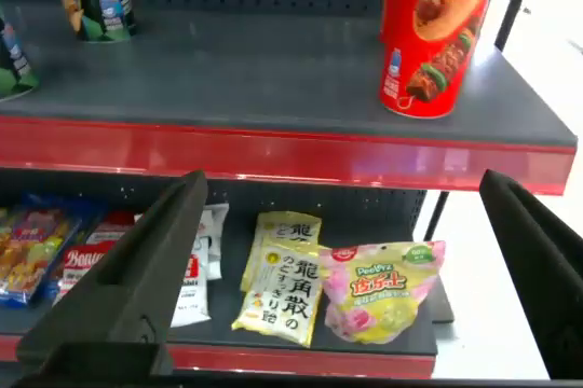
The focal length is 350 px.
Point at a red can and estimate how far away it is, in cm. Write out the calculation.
Position in the image: (429, 54)
Endpoints: (384, 58), (469, 59)
Apparent span = sqrt((469 - 384)**2 + (59 - 58)**2) = 85 px
Real span ~ 6.2 cm
Distance = focal length * real span / apparent span = 350 * 6.2 / 85 = 25.5 cm
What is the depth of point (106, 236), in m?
0.689
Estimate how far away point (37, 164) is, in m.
0.277
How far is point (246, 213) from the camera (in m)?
0.782
